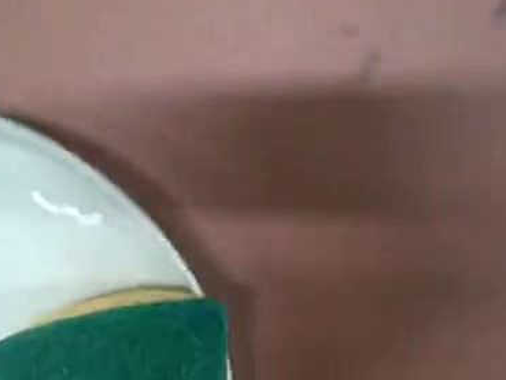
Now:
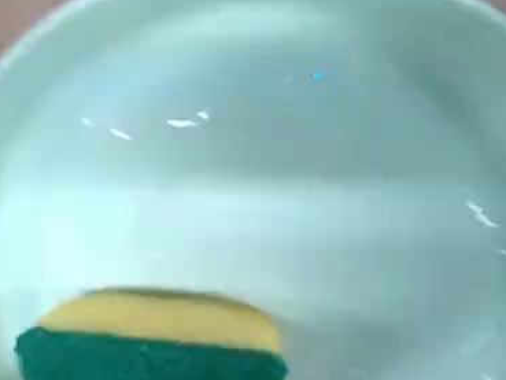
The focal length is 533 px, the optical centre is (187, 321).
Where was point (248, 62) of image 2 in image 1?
out of view
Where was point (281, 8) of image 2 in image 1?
out of view
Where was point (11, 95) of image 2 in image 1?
out of view
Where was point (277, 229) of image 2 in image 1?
out of view
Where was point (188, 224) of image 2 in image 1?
out of view
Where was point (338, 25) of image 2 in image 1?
out of view
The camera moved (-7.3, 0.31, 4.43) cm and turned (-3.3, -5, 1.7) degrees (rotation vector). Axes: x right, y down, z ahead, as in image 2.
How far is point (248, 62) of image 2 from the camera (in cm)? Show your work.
In image 1: out of view, so can't triangulate
Estimated depth ≈ 11.8 cm
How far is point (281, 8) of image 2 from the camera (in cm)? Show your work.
In image 1: out of view, so can't triangulate
Estimated depth ≈ 10.8 cm
